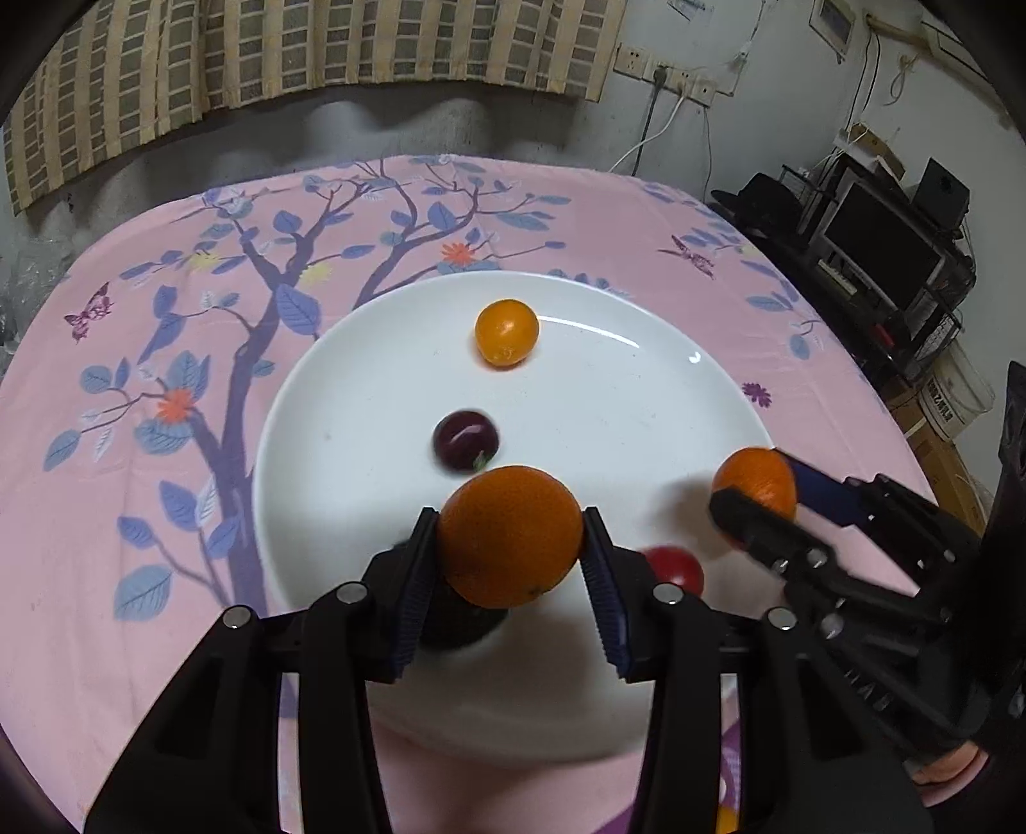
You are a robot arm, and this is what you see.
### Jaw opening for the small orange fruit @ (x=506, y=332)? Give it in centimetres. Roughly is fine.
About 4 centimetres, judging by the image.

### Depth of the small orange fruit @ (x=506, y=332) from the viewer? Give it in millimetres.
205 millimetres, roughly.

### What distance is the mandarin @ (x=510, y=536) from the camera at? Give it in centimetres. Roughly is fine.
It's 10 centimetres away.

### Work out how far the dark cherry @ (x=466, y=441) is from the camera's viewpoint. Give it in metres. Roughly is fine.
Looks like 0.16 metres.

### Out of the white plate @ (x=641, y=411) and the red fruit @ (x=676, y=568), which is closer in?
Should be the red fruit.

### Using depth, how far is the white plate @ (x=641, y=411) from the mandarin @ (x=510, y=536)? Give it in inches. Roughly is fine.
approx 6 inches

